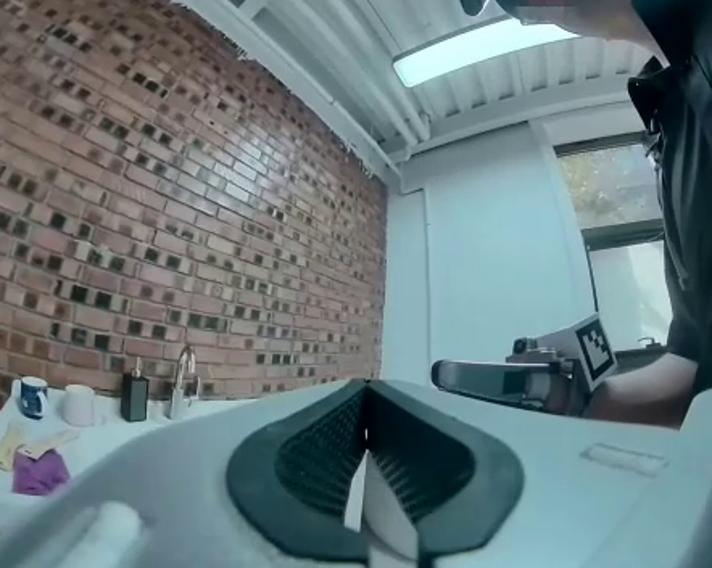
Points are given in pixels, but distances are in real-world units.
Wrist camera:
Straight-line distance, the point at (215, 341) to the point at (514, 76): 2.42 metres.
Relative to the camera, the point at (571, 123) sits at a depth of 1.21 metres.
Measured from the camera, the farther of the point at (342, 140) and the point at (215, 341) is the point at (342, 140).
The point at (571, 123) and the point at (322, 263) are 2.10 metres apart.
